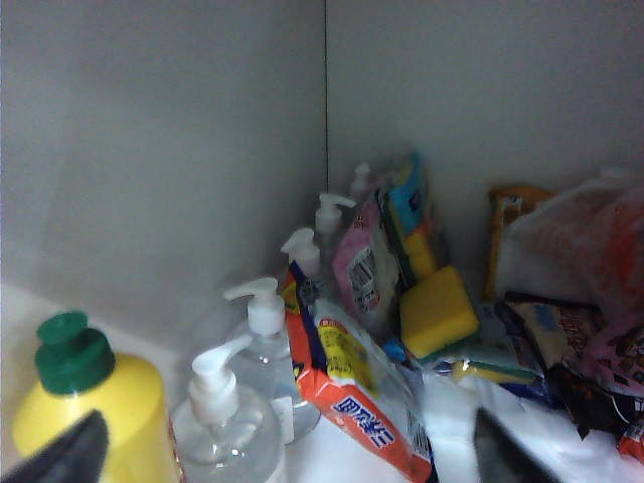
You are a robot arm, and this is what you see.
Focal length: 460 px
How far do the arm's fingertips sit from the yellow sponge @ (437, 312)?
(A) 0.370 m
(B) 0.206 m
(A) 0.370 m
